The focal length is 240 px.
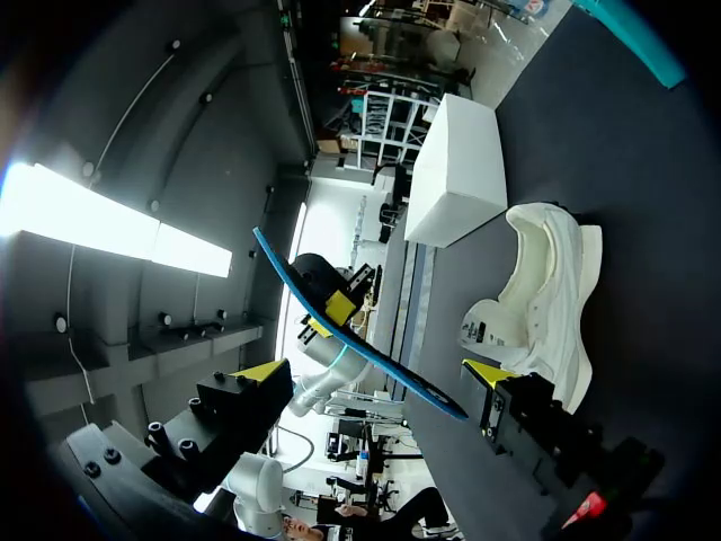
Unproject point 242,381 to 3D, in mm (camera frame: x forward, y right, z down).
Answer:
(73, -50, 39)

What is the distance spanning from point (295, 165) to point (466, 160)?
539.2cm

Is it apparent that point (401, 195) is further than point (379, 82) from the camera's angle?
Yes

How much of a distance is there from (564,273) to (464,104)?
1.604 ft

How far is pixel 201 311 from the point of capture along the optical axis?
9.716ft

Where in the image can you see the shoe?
(541, 298)

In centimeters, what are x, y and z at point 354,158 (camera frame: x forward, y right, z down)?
(477.4, -49.3, -264.5)

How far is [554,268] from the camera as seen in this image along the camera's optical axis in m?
0.184

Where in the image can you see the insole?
(349, 336)

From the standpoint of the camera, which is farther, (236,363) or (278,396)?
(236,363)

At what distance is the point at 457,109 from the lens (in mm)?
426

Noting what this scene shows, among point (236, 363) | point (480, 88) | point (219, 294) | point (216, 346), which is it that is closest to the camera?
point (480, 88)

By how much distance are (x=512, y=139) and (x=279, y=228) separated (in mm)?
5047

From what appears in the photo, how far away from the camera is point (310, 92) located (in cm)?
313.8

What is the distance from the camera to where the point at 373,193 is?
15.261 feet

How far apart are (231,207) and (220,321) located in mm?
2035

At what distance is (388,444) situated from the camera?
3675 mm

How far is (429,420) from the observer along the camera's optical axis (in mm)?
613

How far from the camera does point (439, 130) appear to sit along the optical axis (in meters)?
0.470
